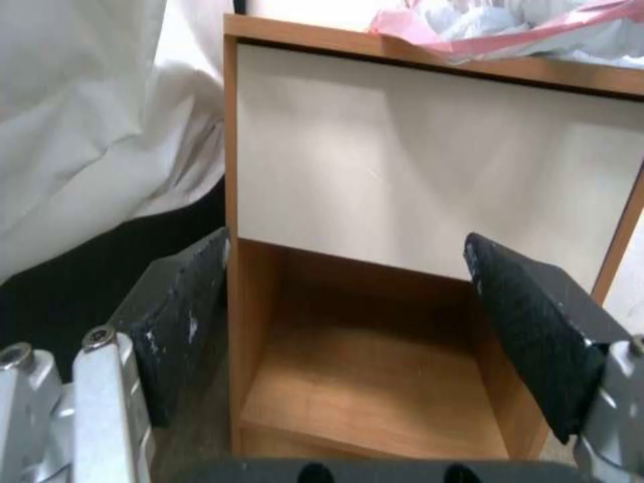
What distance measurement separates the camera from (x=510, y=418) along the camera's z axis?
445 mm

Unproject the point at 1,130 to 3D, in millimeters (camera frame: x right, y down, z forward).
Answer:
(-140, -36, 141)

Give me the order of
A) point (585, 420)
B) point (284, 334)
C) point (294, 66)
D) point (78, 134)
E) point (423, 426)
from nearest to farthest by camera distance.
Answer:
point (585, 420)
point (78, 134)
point (294, 66)
point (423, 426)
point (284, 334)

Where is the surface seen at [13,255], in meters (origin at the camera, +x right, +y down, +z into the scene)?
(-0.165, 0.006, 0.172)

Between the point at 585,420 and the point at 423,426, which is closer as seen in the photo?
the point at 585,420

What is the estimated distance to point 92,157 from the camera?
18.1 centimetres

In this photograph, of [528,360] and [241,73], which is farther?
[241,73]

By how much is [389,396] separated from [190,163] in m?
0.371

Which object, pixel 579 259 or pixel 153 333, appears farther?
pixel 579 259

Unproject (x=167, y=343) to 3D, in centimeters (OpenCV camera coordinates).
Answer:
(-4.2, 2.1, 8.7)

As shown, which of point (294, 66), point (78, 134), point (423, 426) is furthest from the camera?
point (423, 426)

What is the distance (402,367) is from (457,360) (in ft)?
0.344

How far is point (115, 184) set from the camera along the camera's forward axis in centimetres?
25.7

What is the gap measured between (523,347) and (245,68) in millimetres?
275

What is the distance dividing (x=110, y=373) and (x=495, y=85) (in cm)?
29.6

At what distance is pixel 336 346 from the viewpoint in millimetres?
561

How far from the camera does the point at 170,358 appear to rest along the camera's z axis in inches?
3.49

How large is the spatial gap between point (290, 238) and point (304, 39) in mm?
143

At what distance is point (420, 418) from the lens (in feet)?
1.543

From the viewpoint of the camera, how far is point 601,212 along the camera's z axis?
29.6 centimetres

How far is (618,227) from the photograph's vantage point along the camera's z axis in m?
0.301

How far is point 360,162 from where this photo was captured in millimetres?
303

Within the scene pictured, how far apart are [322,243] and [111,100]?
7.99 inches
